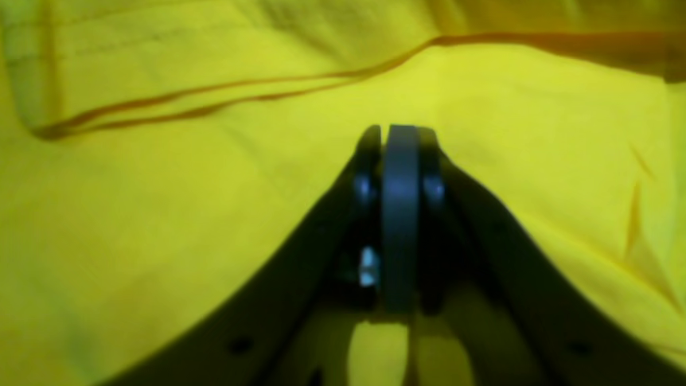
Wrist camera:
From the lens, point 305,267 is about 2.9 inches away.
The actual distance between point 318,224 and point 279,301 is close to 0.8 inches.
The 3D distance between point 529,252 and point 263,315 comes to 1.7 inches.
